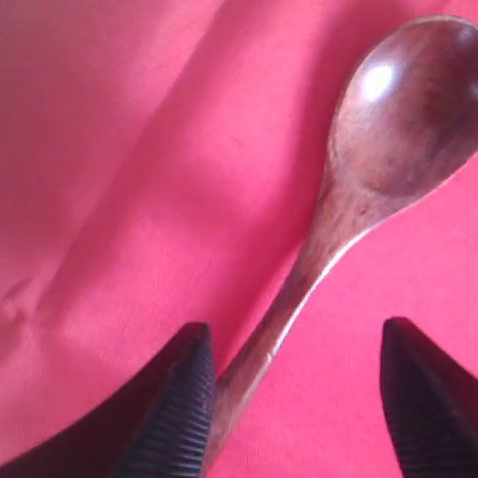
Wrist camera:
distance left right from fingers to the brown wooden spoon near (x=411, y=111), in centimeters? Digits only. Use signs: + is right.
3.3
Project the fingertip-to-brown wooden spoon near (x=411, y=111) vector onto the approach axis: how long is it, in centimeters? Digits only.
3.9
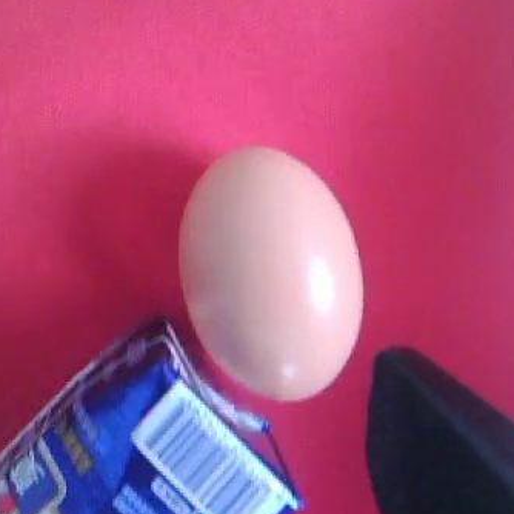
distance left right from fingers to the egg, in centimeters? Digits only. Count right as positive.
2.2
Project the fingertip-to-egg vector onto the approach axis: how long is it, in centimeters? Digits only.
4.2
